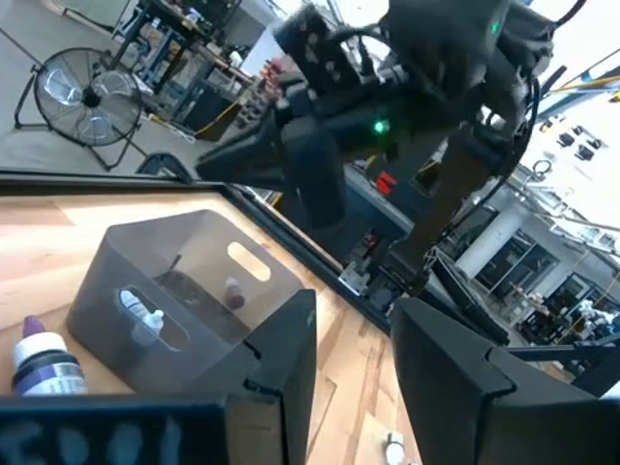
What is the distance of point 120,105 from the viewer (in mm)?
2027

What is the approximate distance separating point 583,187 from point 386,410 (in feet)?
12.78

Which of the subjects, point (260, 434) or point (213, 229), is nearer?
point (260, 434)

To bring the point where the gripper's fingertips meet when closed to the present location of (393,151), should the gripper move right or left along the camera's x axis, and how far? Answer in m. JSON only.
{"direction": "right", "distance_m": 0.040}

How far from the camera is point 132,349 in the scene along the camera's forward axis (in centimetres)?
28.8

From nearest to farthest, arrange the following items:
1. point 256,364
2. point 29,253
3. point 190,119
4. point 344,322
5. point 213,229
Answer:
point 256,364
point 29,253
point 213,229
point 344,322
point 190,119

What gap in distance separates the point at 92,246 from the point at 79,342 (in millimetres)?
143

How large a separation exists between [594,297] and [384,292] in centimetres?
364.7

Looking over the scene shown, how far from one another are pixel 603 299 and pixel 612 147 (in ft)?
4.23

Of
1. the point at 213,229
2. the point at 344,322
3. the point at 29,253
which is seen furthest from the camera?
the point at 344,322

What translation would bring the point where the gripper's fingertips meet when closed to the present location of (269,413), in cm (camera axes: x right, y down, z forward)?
(-1.7, 0.1, -6.1)

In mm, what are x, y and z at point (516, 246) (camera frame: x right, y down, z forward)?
(1842, 122, 3685)

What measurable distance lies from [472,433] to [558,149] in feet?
13.93

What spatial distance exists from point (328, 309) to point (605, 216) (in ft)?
12.64

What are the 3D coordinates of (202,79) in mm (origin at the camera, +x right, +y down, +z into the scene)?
(-859, -1220, 3356)

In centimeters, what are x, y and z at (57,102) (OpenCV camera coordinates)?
(-111.3, -57.2, 185.7)

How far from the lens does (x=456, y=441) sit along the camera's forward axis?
0.07 metres

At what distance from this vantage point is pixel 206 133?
3.47 meters

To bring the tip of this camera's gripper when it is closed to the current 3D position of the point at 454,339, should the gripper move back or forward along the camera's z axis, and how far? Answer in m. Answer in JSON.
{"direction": "back", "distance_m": 0.033}

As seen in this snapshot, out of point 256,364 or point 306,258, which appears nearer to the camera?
point 256,364

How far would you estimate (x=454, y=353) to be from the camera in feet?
0.23

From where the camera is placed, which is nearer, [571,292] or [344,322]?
[344,322]

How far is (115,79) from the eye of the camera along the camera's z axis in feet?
6.46

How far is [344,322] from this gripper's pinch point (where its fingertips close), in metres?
0.55

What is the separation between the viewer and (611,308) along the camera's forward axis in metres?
3.48

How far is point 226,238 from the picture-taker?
17.97 inches

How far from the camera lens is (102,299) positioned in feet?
0.94
